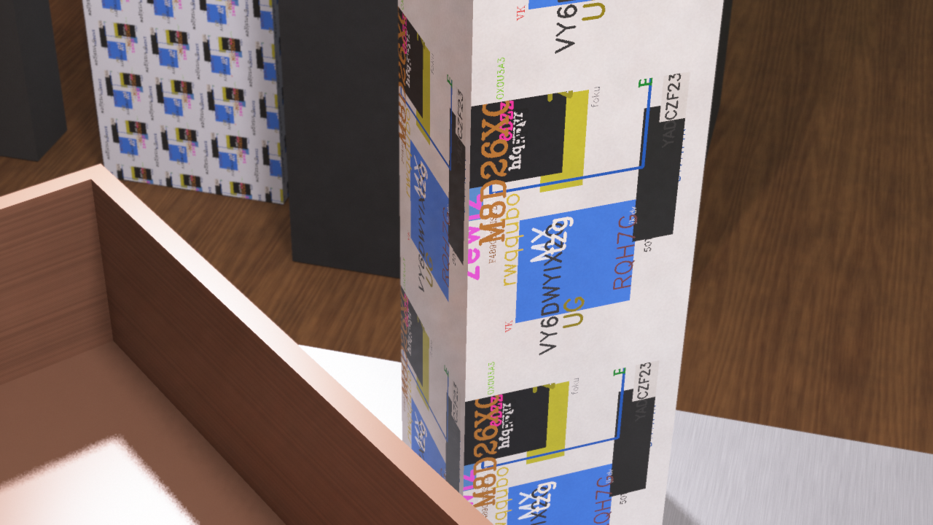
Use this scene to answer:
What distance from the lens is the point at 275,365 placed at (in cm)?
48.8

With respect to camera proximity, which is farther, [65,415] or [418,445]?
[65,415]

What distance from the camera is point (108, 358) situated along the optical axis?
0.597 meters

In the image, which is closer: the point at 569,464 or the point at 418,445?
the point at 569,464

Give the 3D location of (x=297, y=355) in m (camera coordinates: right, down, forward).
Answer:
(-0.051, 0.028, 0.484)

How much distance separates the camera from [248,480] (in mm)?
540

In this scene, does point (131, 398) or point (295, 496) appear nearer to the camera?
point (295, 496)

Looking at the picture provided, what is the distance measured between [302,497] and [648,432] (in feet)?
0.366

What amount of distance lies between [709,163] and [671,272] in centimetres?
210.7

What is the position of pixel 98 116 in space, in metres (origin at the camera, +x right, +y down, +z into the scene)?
(-0.556, -0.221, 2.412)

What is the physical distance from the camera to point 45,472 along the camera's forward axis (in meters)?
0.545

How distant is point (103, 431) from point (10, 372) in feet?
0.156

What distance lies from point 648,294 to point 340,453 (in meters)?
0.102

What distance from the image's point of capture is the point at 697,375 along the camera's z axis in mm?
2096

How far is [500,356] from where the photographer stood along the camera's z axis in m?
0.462

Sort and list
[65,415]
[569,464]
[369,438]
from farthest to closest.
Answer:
[65,415]
[569,464]
[369,438]

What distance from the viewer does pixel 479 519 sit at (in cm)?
42.6

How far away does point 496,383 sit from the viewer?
1.533 ft

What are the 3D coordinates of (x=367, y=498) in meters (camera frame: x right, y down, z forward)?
(-0.029, 0.069, 0.467)

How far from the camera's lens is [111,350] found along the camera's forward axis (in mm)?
601

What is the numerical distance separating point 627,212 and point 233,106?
76.45 inches

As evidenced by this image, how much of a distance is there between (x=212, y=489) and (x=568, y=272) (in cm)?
16.1

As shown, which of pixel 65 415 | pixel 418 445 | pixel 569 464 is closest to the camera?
pixel 569 464
